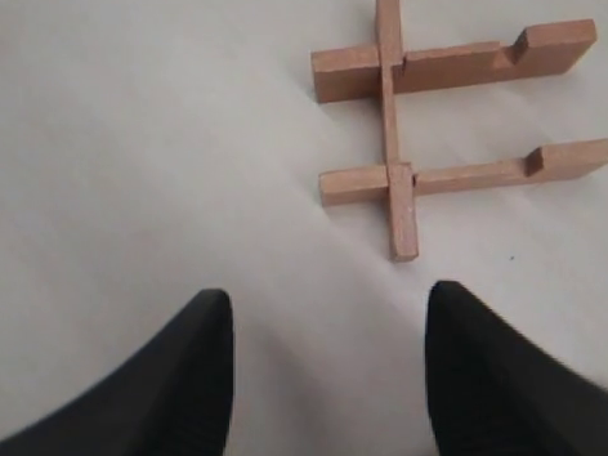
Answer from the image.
Work out how far the wooden lattice puzzle near x=388, y=68 is from point x=155, y=271.
8.8 centimetres
Of the two, the wooden lattice puzzle near x=388, y=68 and point x=438, y=336, which is closest to the camera?
point x=438, y=336
Find the depth of point x=155, y=271.
18.7 centimetres
So how far is point x=438, y=336 from point x=31, y=291?
12.9 centimetres
Q: distance between point x=335, y=275 and point x=490, y=255?
4.5 centimetres
What's the camera depth reading for point x=45, y=320?
18.6 centimetres
